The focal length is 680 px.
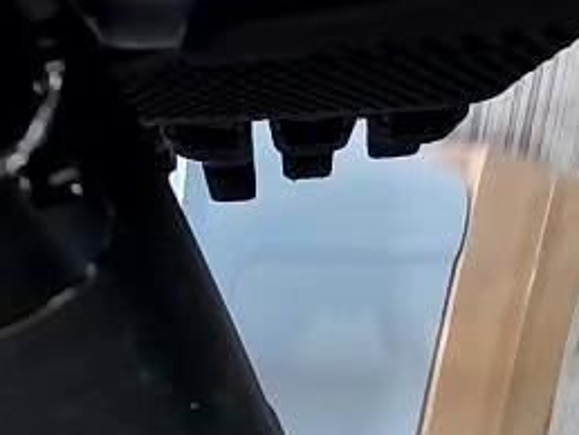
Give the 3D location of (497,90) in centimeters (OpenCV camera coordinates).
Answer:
(2.4, -1.4, 8.7)

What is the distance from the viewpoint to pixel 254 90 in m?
0.081

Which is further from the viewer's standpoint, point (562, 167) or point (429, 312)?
point (562, 167)

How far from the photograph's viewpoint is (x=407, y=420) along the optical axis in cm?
56.7

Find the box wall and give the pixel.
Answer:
[335, 341]

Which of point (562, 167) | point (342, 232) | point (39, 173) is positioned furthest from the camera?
point (562, 167)

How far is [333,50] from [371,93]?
13 millimetres

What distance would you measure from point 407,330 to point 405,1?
50.8 cm

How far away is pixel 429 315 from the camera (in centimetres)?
56.9

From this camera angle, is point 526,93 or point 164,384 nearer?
point 164,384

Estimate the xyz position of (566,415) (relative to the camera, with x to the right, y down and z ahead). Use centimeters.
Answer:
(28.0, 20.0, 68.5)

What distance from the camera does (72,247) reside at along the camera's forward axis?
0.060m

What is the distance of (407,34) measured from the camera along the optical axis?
72mm

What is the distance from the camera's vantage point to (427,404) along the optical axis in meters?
0.579

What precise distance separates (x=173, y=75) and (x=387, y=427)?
521mm

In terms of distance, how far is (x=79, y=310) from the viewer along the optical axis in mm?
60

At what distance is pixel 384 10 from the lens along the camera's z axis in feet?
0.218
